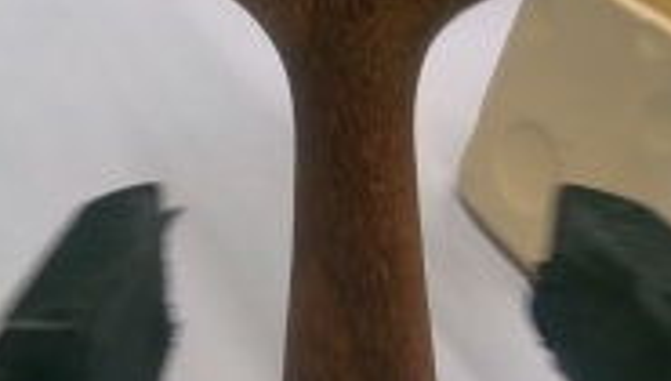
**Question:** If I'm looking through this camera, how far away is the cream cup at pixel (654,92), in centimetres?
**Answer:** About 24cm from the camera.

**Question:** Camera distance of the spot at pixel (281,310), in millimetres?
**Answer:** Roughly 265mm from the viewpoint.

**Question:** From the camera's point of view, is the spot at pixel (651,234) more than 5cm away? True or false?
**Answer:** True.

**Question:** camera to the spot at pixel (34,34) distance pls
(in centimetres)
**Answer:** It's about 36cm away.

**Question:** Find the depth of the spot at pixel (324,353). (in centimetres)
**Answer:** Looks like 13cm.

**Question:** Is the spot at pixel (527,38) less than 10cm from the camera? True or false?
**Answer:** False.

